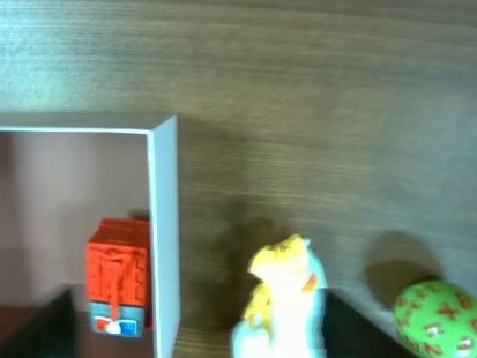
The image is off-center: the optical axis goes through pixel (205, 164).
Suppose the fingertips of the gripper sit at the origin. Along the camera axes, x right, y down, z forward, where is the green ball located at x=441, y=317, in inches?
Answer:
[6.8, 3.0, 6.9]
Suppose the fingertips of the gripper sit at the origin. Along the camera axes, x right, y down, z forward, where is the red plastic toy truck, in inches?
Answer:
[-2.4, 0.9, 6.6]
